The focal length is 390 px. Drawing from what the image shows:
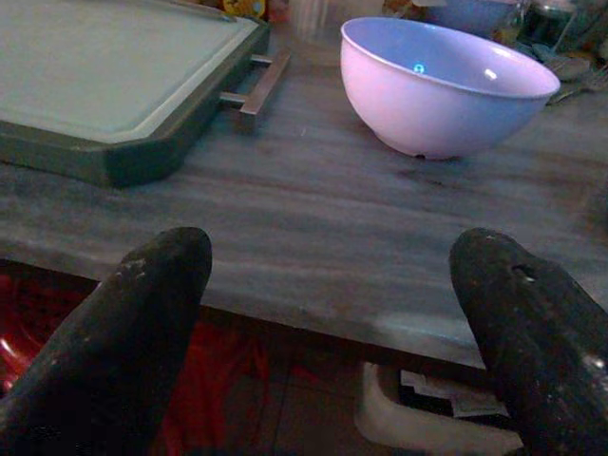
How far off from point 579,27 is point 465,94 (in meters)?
0.59

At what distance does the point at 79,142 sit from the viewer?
18.7 centimetres

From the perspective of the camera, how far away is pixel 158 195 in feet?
0.66

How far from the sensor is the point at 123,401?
0.199 feet

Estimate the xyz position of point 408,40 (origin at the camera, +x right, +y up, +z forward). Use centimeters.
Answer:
(8.1, 15.0, 30.6)

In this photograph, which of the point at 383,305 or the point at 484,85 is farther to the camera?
the point at 484,85

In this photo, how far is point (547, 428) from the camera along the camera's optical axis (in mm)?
61

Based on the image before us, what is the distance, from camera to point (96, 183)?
0.20m

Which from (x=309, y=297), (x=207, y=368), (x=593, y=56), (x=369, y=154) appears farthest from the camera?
(x=593, y=56)

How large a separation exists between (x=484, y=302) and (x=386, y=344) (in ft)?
0.31

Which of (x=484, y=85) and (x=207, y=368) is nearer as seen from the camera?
(x=484, y=85)

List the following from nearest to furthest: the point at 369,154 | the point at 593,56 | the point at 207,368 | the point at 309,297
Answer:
the point at 309,297 < the point at 369,154 < the point at 207,368 < the point at 593,56

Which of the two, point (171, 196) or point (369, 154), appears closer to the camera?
point (171, 196)

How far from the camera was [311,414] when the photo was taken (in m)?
0.83

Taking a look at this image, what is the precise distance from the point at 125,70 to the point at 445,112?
0.21m

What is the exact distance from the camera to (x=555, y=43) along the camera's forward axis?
1.918 feet

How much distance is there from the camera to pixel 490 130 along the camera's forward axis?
0.22m

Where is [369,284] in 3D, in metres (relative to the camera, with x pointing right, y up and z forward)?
(0.028, -0.026, 0.179)

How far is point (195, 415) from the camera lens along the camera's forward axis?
19.60 inches

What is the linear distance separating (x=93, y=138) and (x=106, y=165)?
0.70 inches

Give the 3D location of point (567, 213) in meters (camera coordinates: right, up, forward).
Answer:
(0.167, 0.010, 0.246)

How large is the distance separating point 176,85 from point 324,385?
772 millimetres

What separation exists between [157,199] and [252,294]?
0.08 metres
